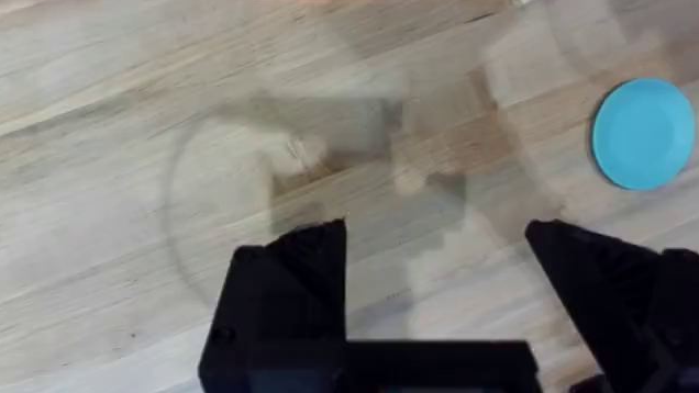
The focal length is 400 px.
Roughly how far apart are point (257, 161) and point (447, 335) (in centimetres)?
26.5

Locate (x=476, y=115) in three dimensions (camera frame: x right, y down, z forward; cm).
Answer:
(12.6, -8.0, 40.0)

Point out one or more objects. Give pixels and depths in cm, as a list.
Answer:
- turquoise plate (643, 134): 41.7 cm

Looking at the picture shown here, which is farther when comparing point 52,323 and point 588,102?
point 588,102

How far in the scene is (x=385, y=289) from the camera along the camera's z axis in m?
0.407

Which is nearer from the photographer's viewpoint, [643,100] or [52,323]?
[52,323]

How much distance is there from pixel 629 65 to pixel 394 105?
0.249 m

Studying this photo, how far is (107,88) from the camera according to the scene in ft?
1.171

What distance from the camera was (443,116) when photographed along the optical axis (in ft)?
1.298

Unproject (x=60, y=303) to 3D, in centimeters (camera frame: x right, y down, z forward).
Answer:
(-26.9, 10.0, 37.0)

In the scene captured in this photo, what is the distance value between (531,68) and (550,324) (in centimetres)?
27.0

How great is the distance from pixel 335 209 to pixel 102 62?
0.247 meters

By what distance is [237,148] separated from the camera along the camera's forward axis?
376mm

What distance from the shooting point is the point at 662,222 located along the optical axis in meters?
0.437

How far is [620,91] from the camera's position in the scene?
0.409m

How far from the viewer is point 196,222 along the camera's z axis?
0.378m

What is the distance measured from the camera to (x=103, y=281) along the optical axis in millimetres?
373
